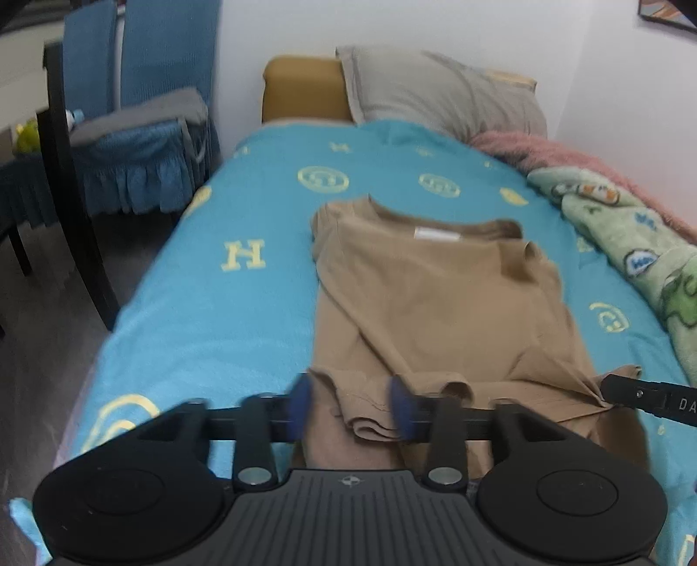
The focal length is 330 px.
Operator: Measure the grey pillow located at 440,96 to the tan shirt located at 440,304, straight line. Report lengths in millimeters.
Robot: My estimate is 775 millimeters.
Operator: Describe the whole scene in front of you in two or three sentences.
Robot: A tan shirt, partly bunched up, lies on a bed with a blue sheet printed with yellow letters and smiley faces, and my dark gripper is in the foreground. A grey pillow sits at the head of the bed, and a pink blanket and a green patterned one lie along the right side. Blue fabric-covered chairs stand on the dark floor at the back left, against pale walls.
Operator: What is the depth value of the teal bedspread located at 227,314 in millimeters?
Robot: The camera is 247 millimeters from the teal bedspread located at 227,314.
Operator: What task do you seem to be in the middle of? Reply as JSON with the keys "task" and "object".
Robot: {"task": "folding or arranging a garment", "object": "tan shirt"}
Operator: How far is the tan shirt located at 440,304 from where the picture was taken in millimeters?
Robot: I'd say 238 millimeters.
